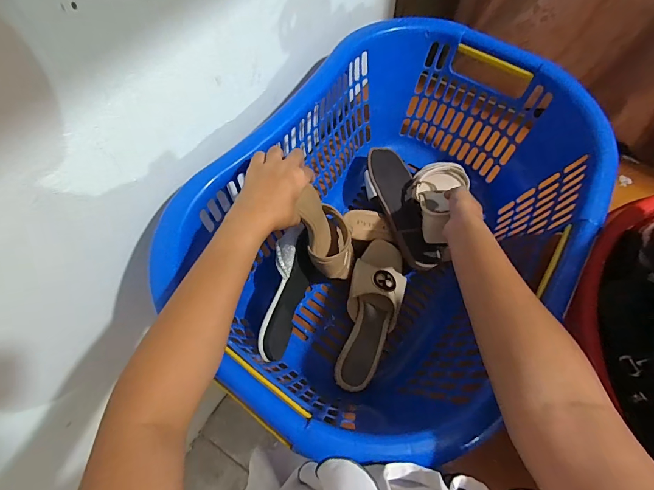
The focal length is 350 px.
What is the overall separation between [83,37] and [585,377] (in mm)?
455

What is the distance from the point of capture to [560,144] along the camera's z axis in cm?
55.0

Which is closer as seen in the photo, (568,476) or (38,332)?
(568,476)

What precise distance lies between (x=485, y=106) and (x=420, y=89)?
11.5cm

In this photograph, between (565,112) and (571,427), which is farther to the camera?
(565,112)

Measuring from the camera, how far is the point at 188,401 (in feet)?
0.904

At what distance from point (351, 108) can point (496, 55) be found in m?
0.235

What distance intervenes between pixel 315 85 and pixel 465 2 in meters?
0.450

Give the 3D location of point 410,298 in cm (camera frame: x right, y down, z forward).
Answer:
(13.9, 8.9, 58.1)

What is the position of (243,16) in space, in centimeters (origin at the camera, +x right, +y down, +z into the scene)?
(-9.3, -25.6, 38.3)

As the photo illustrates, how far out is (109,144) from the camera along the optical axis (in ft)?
1.074

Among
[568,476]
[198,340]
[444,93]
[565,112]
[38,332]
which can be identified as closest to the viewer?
[568,476]

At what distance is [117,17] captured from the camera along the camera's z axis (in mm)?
277

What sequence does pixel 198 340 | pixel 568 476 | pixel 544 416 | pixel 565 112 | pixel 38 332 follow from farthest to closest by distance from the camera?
pixel 565 112 > pixel 38 332 > pixel 198 340 > pixel 544 416 > pixel 568 476

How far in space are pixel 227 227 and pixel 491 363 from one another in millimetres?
267

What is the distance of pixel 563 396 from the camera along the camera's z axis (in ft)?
0.815

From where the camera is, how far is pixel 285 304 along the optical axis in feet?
1.615

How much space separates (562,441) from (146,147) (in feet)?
1.442

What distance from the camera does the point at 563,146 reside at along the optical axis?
545 mm

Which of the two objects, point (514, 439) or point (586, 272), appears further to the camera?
point (586, 272)

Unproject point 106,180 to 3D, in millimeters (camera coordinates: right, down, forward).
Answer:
(-223, -65, 346)

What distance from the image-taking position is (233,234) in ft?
1.073

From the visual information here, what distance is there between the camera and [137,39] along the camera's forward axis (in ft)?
0.986
